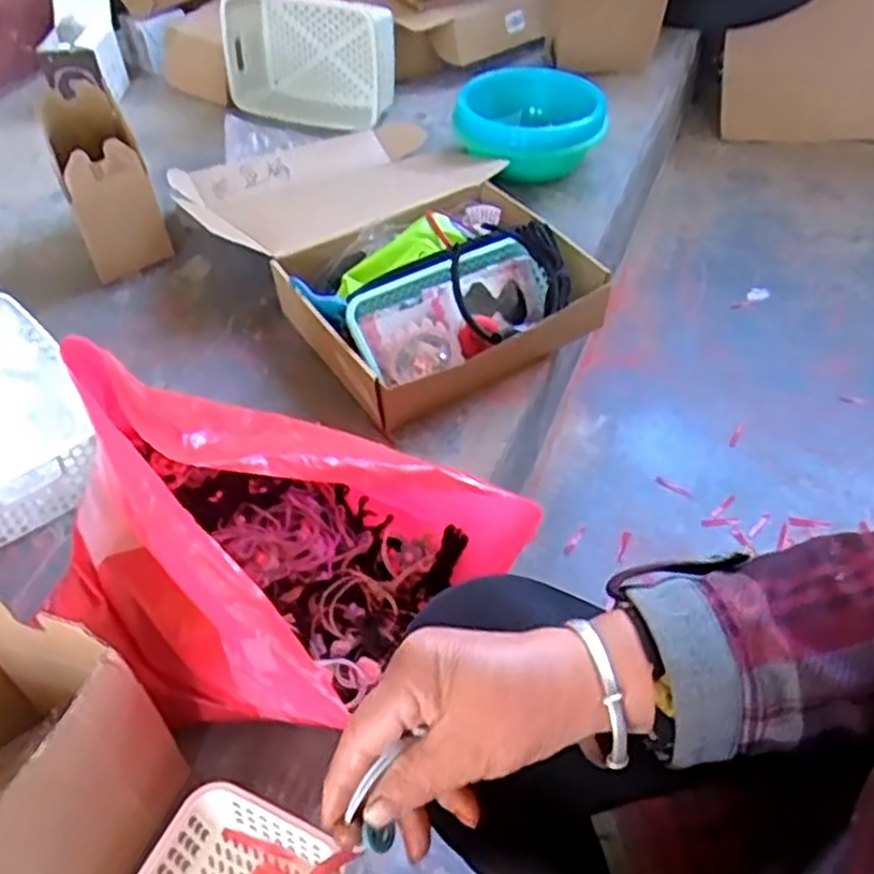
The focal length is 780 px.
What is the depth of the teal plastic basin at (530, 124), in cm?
122.9
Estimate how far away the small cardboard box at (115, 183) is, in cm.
107.7
